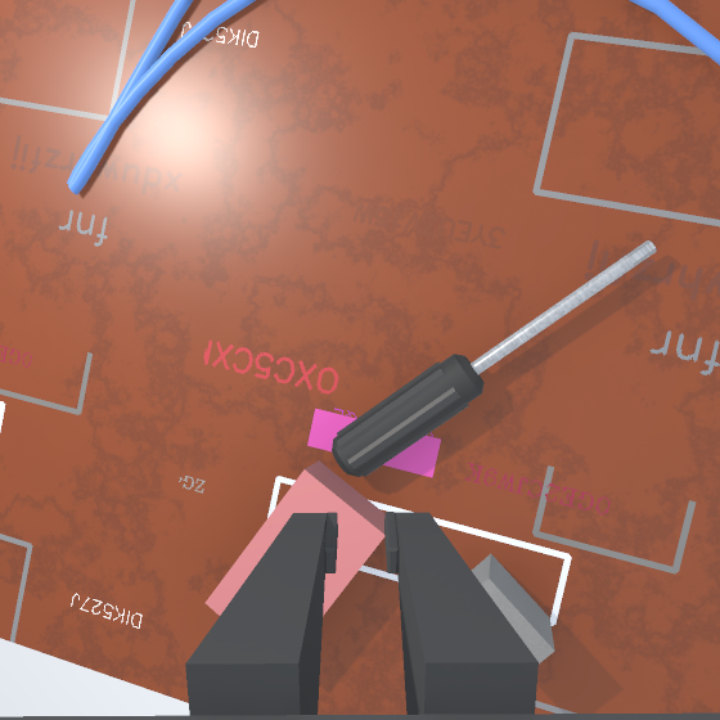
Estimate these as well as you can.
Seen from the camera, the screwdriver near (449,386) lies at a depth of 27.2 cm.
Seen from the camera, the surface at (403,441) lies at a depth of 28.0 cm.
Seen from the camera, the surface at (517,39) lies at a depth of 28.4 cm.
Seen from the camera, the surface at (396,705) lies at a depth of 29.9 cm.
